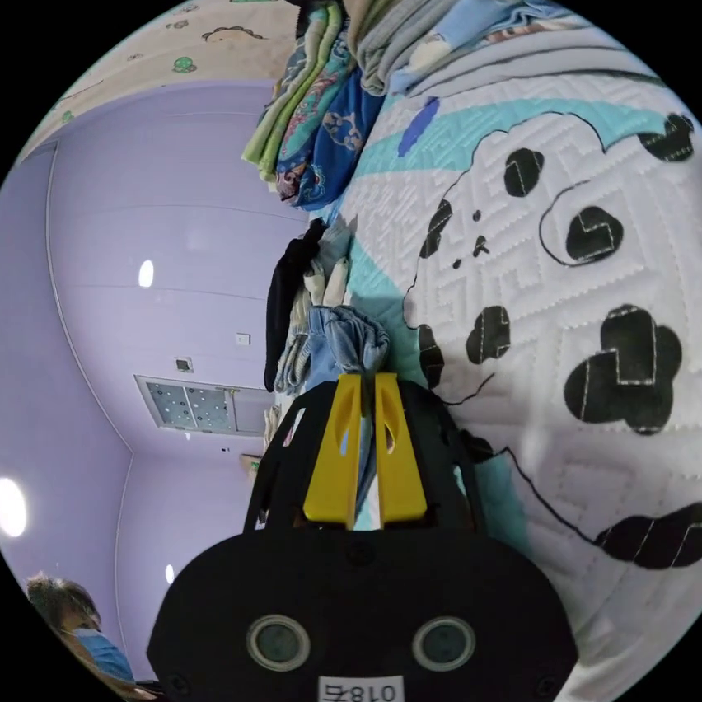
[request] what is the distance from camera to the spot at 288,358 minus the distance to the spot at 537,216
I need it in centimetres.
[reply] 28.7 centimetres.
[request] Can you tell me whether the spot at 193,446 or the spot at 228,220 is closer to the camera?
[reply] The spot at 228,220.
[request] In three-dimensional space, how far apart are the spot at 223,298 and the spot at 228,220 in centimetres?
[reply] 46.3 centimetres.
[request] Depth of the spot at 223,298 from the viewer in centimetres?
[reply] 129.5 centimetres.
